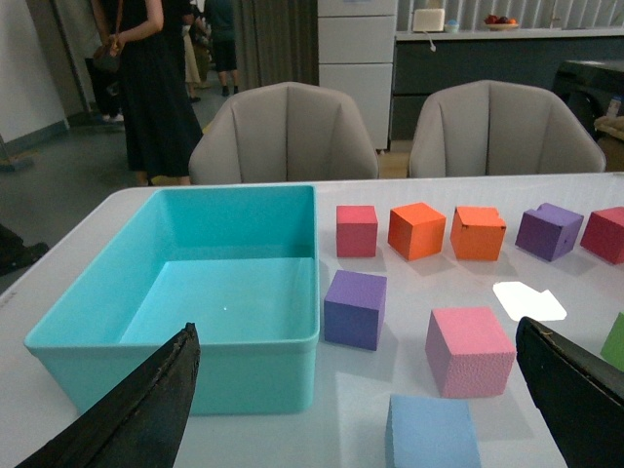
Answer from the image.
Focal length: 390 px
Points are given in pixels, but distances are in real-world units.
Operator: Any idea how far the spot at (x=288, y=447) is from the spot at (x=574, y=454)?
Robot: 0.300 meters.
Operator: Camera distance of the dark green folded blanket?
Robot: Dark green folded blanket not found.
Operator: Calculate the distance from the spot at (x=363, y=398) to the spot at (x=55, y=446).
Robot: 0.350 meters.
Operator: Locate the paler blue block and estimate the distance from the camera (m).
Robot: (x=428, y=431), 0.279 meters
